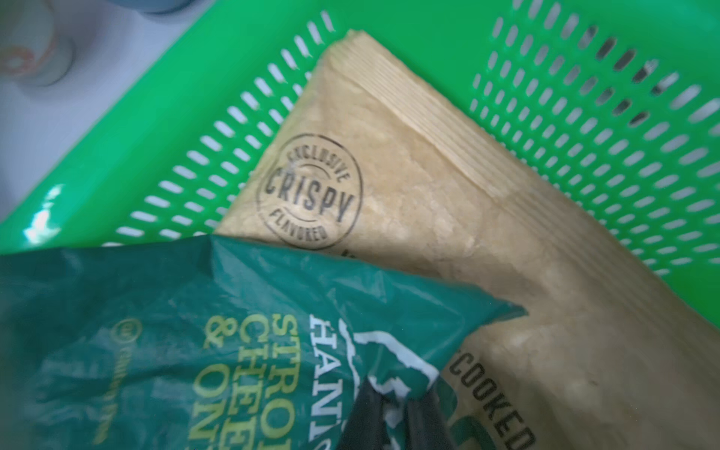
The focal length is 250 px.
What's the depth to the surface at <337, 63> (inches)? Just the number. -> 4.5
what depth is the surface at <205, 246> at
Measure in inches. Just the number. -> 4.2
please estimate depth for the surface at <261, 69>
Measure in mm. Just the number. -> 105
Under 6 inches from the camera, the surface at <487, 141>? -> Yes
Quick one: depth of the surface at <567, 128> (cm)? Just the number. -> 10.5
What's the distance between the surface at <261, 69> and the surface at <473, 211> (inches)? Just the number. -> 4.1
